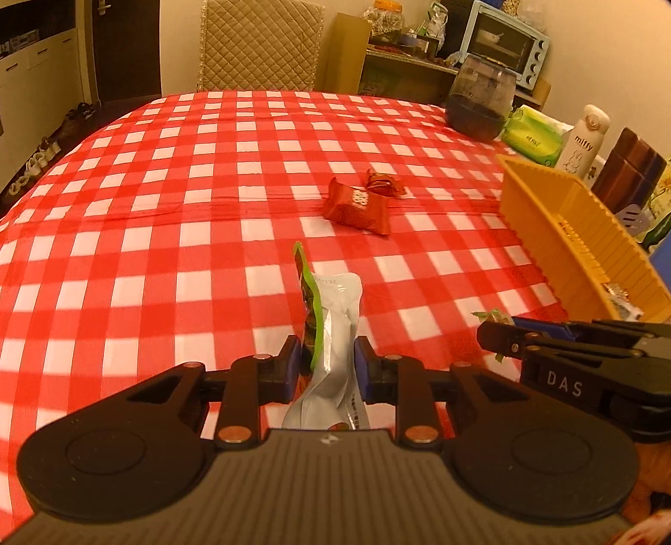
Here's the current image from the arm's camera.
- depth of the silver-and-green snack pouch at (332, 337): 14 cm
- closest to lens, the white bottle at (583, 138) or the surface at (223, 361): The surface at (223, 361)
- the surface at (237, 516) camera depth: 4 cm
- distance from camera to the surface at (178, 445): 5 cm
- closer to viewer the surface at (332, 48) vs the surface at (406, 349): The surface at (406, 349)
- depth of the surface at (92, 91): 192 cm
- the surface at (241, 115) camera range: 43 cm
